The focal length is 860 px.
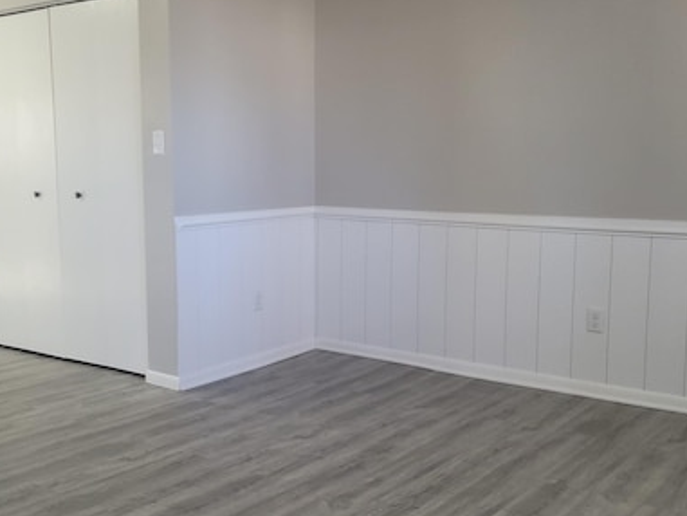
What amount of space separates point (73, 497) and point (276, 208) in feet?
7.85

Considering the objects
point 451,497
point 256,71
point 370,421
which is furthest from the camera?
point 256,71

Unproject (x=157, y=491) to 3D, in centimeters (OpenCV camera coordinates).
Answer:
(-67, 85, 305)

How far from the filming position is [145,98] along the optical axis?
4.35 m

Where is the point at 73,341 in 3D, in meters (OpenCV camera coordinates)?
(-1.57, 0.49, 4.91)

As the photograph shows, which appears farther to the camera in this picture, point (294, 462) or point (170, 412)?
point (170, 412)

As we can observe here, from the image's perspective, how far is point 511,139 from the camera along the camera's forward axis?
4.51 meters

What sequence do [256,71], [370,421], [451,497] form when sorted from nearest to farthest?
[451,497], [370,421], [256,71]

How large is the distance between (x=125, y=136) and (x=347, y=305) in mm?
1660

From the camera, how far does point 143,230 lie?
4.49 m

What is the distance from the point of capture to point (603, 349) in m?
4.30

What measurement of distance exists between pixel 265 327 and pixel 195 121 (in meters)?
1.28

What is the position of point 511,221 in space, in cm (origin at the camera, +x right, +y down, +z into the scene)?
(87, -19, 454)

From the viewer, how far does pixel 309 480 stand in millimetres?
3180

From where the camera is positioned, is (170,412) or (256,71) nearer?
(170,412)

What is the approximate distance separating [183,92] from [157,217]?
634 millimetres

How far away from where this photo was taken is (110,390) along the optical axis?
14.3 ft

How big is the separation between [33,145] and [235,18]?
1.40 meters

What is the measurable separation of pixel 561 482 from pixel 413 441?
0.68m

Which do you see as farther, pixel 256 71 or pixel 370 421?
pixel 256 71

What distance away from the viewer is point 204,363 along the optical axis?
14.9ft

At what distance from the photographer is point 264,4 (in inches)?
189

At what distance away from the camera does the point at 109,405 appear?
4113mm
